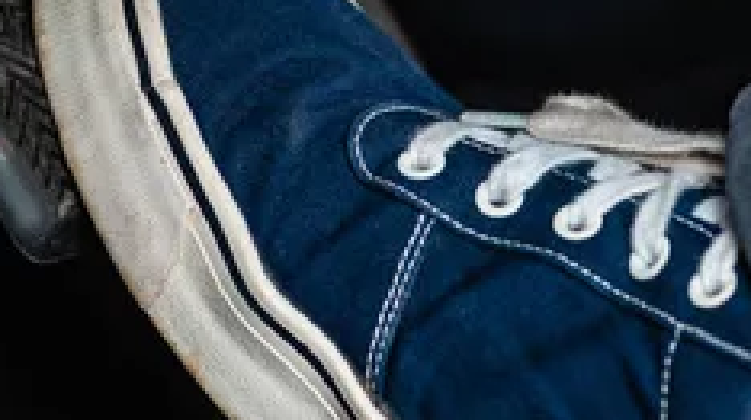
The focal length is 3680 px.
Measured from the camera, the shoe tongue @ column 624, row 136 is 1022 mm away.
